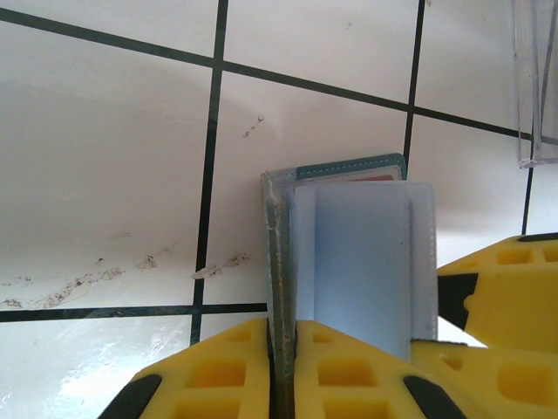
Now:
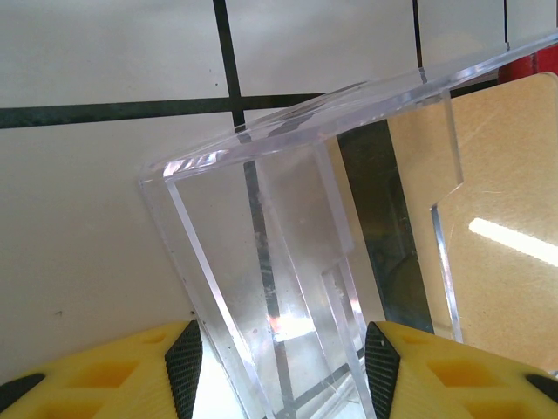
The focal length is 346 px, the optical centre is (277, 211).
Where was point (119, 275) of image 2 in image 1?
[502, 18]
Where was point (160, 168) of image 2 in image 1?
out of view
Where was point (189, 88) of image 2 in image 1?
out of view
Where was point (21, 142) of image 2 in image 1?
out of view
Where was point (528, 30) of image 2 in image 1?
out of view
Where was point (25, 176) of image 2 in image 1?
out of view
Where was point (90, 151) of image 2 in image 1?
out of view
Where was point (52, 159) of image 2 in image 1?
out of view
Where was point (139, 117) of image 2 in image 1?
out of view
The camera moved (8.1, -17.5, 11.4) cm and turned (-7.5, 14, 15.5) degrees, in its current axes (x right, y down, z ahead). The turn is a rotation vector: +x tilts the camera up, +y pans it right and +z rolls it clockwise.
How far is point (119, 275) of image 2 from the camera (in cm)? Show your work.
Match in image 1: (502, 18)
Lens distortion: small
With the camera's turn undone = (502, 18) rotated by (7.5, -14, -15.5) degrees = (350, -65)
Disparity in y = -65 − 275 = -340 px
Pixels from centre = -65 − 211 = -276 px
Depth = (focal length × move down − pixels from centre × move ahead) ÷ disparity = (346 × (-17.5) − (-276) × 11.4) ÷ (-340) = (-6055 − (-3146.4)) ÷ (-340) = -2908.6 ÷ (-340) = 8.6 cm
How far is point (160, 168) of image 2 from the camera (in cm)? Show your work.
Match in image 1: out of view, so can't triangulate
Estimated depth ≈ 8.8 cm
